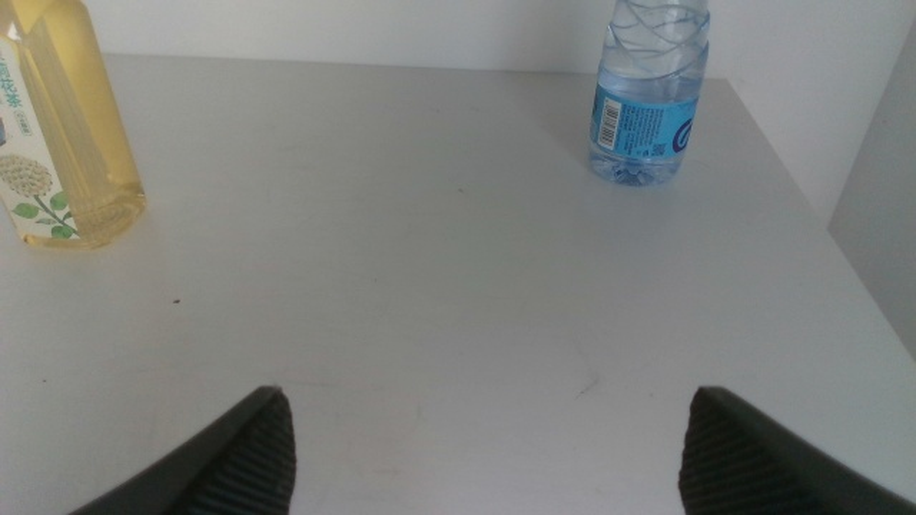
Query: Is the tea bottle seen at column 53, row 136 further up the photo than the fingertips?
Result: yes
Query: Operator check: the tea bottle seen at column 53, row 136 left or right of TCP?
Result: left
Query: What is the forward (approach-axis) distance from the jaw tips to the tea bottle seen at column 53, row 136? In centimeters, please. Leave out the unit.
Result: 23.7
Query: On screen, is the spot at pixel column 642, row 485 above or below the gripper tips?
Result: below
